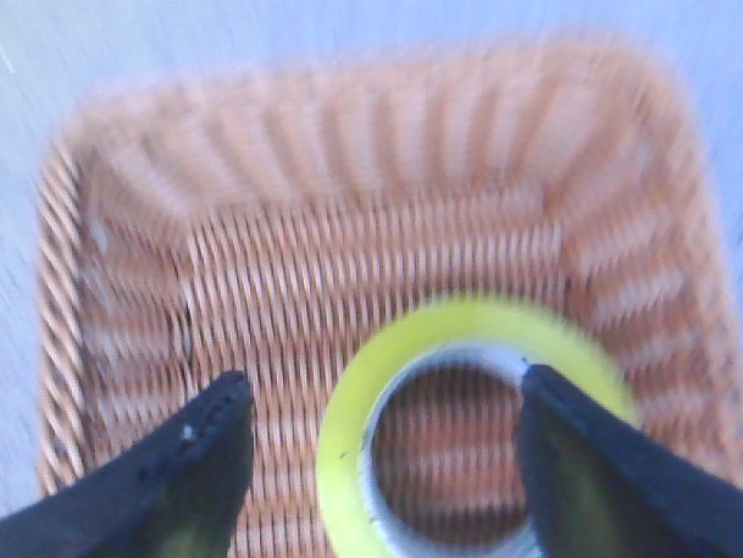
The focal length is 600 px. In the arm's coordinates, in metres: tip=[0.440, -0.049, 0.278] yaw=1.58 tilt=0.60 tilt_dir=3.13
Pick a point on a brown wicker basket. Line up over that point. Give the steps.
Brown wicker basket: pixel (243, 222)
Where the gripper would land: (369, 430)
Offset right in the image ~ -0.058 m
Offset up in the image ~ 0.089 m
Image right, in the arm's axes = (cos(yaw), sin(yaw)) = (cos(1.58), sin(1.58)) = (-0.009, 1.000)
Image up, in the arm's axes = (-sin(yaw), cos(yaw)) = (-1.000, -0.009)
Move = offset right * image right + offset up * image up = -0.058 * (-0.009, 1.000) + 0.089 * (-1.000, -0.009) = (-0.088, -0.059) m
Target = tip + move = (0.440, -0.049) + (-0.088, -0.059) = (0.352, -0.108) m
Length of the move = sqrt((-0.088)**2 + (-0.059)**2) = 0.106 m
Lined up before moving (within 0.02 m)? 0.106 >= 0.02, so no
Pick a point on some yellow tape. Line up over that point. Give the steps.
Yellow tape: pixel (522, 326)
Where the gripper would land: (369, 430)
Offset right in the image ~ 0.056 m
Offset up in the image ~ 0.037 m
Image right, in the arm's axes = (cos(yaw), sin(yaw)) = (cos(1.58), sin(1.58)) = (-0.009, 1.000)
Image up, in the arm's axes = (-sin(yaw), cos(yaw)) = (-1.000, -0.009)
Move = offset right * image right + offset up * image up = 0.056 * (-0.009, 1.000) + 0.037 * (-1.000, -0.009) = (-0.038, 0.056) m
Target = tip + move = (0.440, -0.049) + (-0.038, 0.056) = (0.402, 0.007) m
Length of the move = sqrt((-0.038)**2 + 0.056**2) = 0.068 m
Lined up before moving (within 0.02 m)? 0.068 >= 0.02, so no
